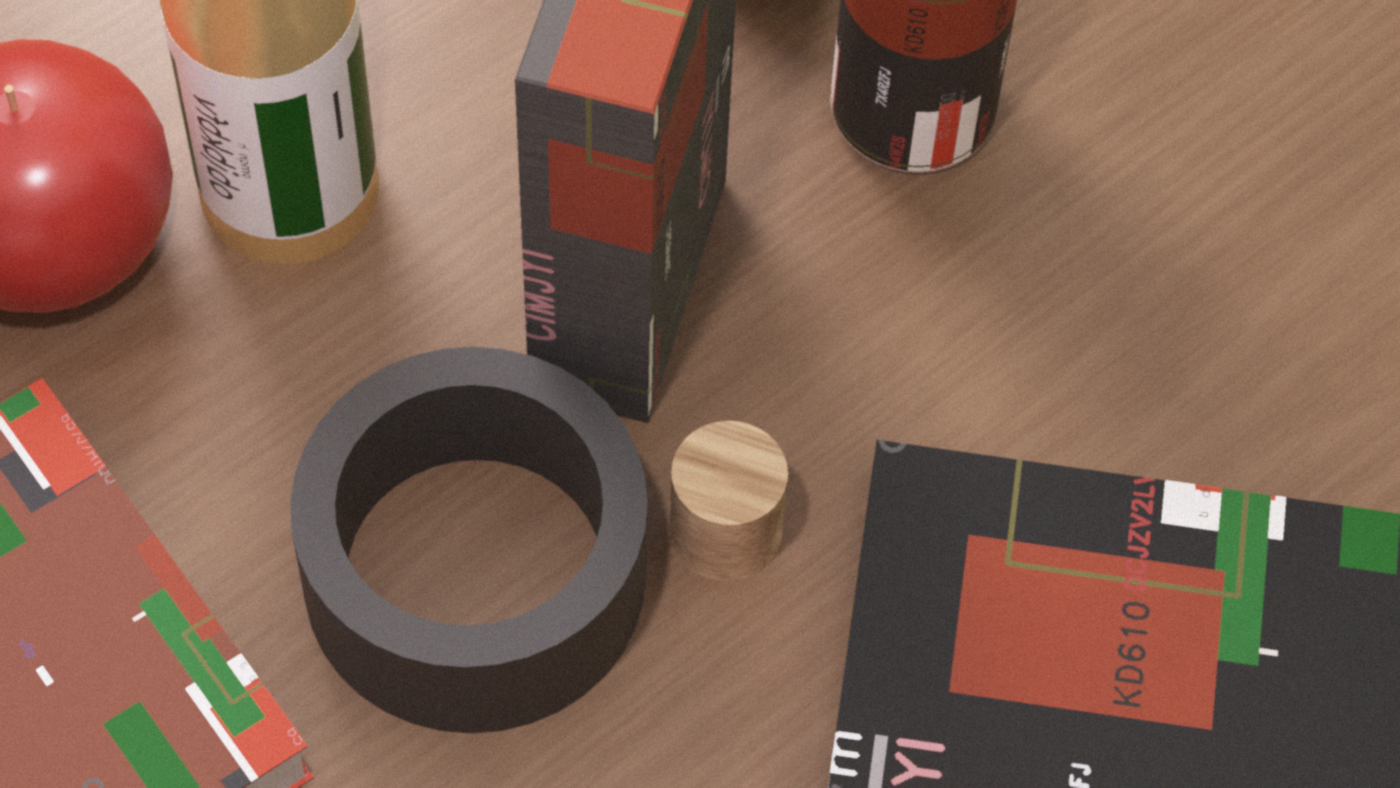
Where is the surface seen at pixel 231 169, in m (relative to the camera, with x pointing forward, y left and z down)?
(1.022, 0.139, -0.067)

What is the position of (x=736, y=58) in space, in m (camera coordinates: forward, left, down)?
(1.106, -0.012, -0.108)

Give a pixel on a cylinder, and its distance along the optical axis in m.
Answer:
[727, 500], 0.989 m

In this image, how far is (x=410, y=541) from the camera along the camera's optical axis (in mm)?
1023

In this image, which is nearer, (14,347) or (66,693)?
(66,693)

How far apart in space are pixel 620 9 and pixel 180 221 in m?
0.23

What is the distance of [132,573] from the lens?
0.99m

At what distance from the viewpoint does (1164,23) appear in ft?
3.66

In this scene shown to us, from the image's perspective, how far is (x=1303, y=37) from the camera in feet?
3.66

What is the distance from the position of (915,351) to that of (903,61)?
0.09 metres

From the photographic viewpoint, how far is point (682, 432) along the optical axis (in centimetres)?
104.2

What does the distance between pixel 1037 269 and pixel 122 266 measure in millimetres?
281

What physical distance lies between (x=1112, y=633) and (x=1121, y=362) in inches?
3.92

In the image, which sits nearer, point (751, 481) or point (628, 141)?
point (628, 141)

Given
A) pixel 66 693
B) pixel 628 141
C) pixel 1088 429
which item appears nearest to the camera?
pixel 628 141

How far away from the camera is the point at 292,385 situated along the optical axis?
1.05 meters

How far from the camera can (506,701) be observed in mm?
977

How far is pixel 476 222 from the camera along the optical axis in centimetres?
107.5
